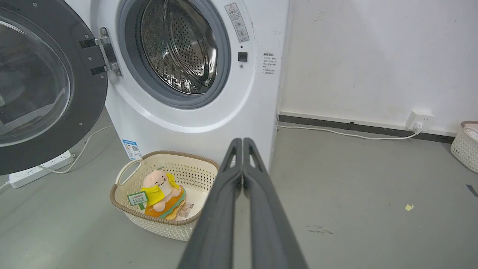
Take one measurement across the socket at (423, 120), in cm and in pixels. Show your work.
Real size ≈ 11.5 cm
Opposite edges: (408, 119), (434, 121)
Size in pixels = √((434 - 408)² + (121 - 119)²) = 26 px
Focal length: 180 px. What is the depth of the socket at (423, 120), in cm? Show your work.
Distance from the camera = focal length × real size / size in pixels = 180 × 11.5 / 26 = 79.6 cm
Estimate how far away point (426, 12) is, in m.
0.657
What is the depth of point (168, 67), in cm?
60.4
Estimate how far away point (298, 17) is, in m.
0.792
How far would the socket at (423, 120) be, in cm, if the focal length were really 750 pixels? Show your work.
Distance from the camera = focal length × real size / size in pixels = 750 × 11.5 / 26 = 331.7 cm
